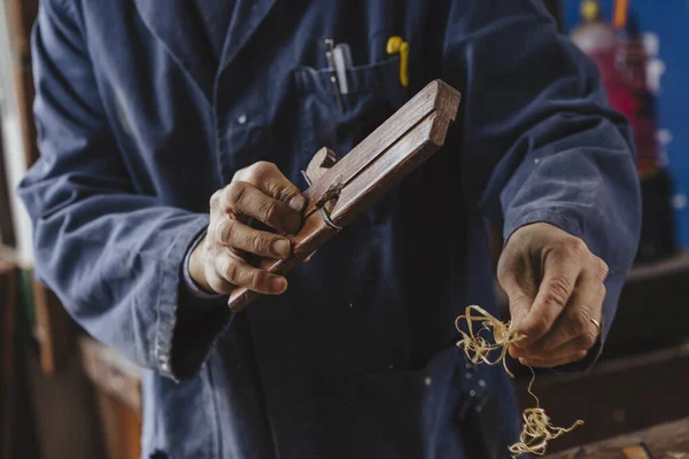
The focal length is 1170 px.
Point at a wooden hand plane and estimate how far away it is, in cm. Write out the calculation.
Pixel: (363, 174)
Edges: (227, 303), (455, 90)
Apparent size = sqrt((455 - 227)^2 + (303 - 90)^2) = 312 px
True size: about 21.4 cm
Distance = focal length * true size / apparent size = 1170 * 21.4 / 312 = 80.2 cm
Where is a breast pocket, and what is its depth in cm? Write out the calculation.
Pixel: (355, 103)
Edges: (294, 135), (399, 76)
Apparent size = sqrt((399 - 294)^2 + (135 - 76)^2) = 120 px
True size: about 10.4 cm
Distance = focal length * true size / apparent size = 1170 * 10.4 / 120 = 101.4 cm
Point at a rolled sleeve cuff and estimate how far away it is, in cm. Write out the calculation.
Pixel: (173, 303)
Edges: (171, 378), (191, 215)
Apparent size = sqrt((191 - 171)^2 + (378 - 215)^2) = 164 px
True size: about 13.7 cm
Distance = focal length * true size / apparent size = 1170 * 13.7 / 164 = 97.7 cm
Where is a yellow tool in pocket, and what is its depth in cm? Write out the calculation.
Pixel: (403, 56)
Edges: (395, 36), (408, 85)
Apparent size = sqrt((408 - 395)^2 + (85 - 36)^2) = 51 px
True size: about 4.4 cm
Distance = focal length * true size / apparent size = 1170 * 4.4 / 51 = 100.9 cm
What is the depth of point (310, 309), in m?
1.01
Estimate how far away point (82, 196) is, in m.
1.09
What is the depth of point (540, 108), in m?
1.02
